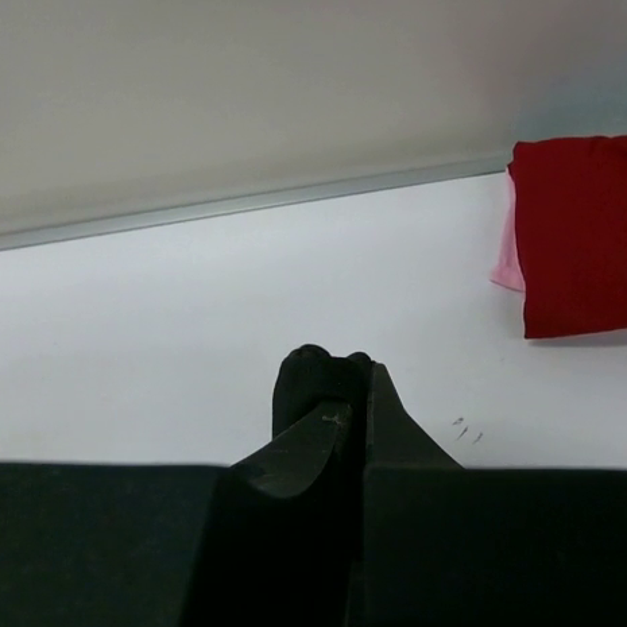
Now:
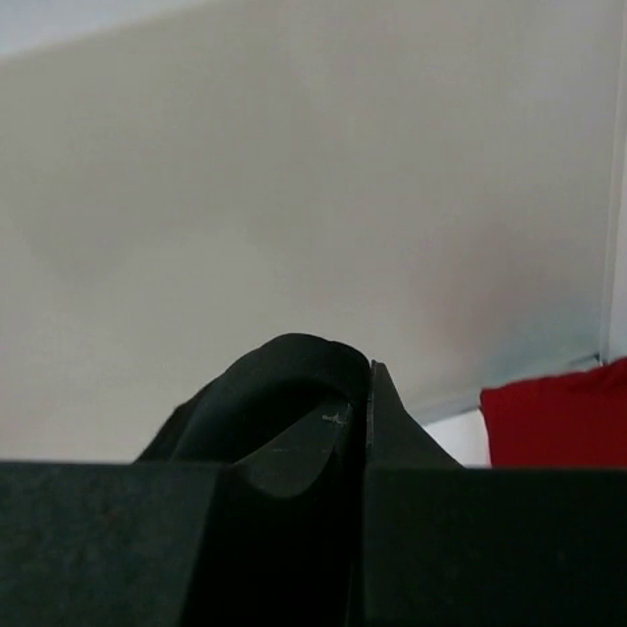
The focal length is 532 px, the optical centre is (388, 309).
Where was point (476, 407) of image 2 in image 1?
[504, 168]
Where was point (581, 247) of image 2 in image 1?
out of view
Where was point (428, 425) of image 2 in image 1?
[439, 184]
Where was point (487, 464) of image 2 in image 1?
[503, 234]
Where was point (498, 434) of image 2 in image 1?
[527, 197]
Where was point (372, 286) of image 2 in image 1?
out of view
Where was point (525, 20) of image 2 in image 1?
out of view
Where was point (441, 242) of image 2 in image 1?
out of view
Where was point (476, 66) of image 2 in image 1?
out of view
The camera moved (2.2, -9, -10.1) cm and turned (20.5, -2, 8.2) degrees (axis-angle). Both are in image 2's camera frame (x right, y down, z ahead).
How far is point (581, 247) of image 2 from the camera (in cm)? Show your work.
Match in image 1: out of view, so can't triangulate
Estimated depth ≈ 65.2 cm
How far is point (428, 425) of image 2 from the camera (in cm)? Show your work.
Match in image 1: (439, 184)
Lens distortion: small
Without the rotation = (439, 184) rotated by (-20.5, 2, -8.2) degrees = (452, 369)
Shift in y = 369 - 425 = -56 px
Pixels from centre = 369 - 309 = 60 px
Depth = (focal length * move down - pixels from centre * move ahead) / shift = (532 * (-9) - 60 * (-10.1)) / (-56) = (-4788 - (-606)) / (-56) = -4182 / (-56) = 74.7 cm
